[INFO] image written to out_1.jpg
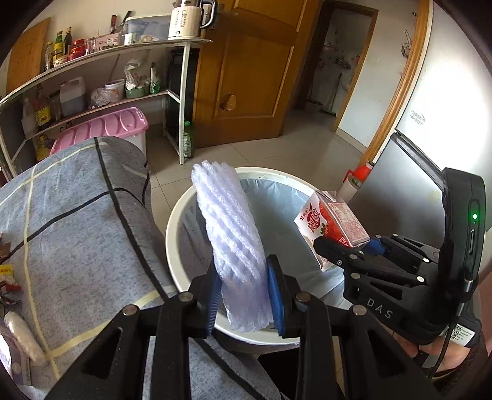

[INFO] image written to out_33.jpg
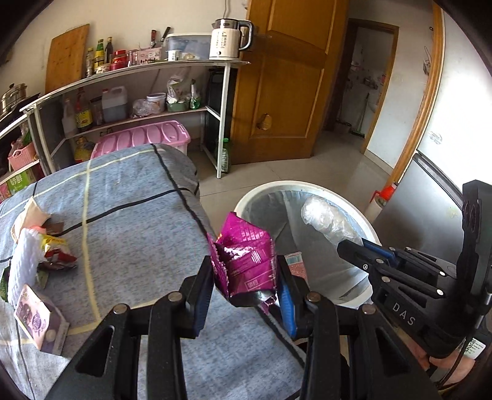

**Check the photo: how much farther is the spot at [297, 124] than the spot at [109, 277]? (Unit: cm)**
Around 112.3 cm.

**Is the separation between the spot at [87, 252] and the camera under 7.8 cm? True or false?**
False.

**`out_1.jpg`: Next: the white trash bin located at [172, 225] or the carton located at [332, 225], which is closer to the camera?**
The carton.

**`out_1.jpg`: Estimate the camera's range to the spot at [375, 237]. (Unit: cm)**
Around 15.7 cm.

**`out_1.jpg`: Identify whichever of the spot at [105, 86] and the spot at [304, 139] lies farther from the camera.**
The spot at [304, 139].

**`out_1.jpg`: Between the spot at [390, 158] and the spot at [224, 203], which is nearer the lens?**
The spot at [224, 203].

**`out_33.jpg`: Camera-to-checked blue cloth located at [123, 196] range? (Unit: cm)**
Around 25.3 cm.

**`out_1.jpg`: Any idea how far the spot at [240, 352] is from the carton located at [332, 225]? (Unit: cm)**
Around 16.3 cm.

